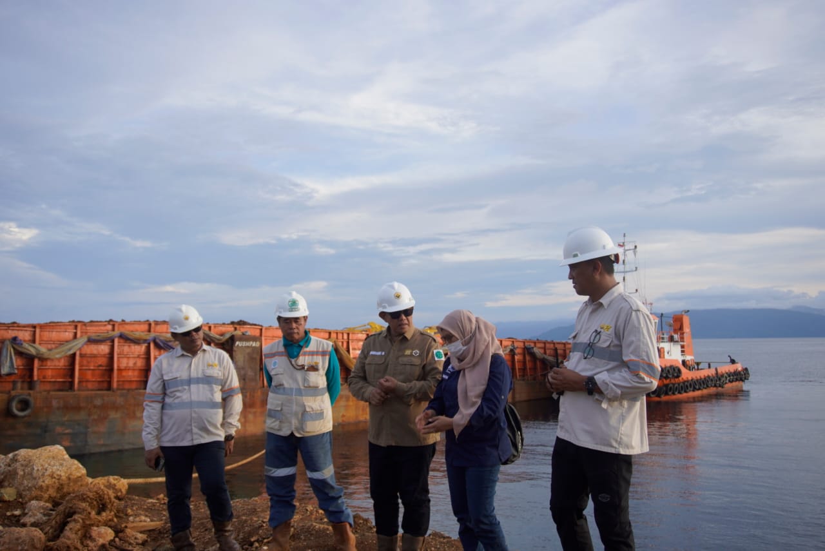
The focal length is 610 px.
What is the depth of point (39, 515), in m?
5.71
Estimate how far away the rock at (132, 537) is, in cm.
515.2
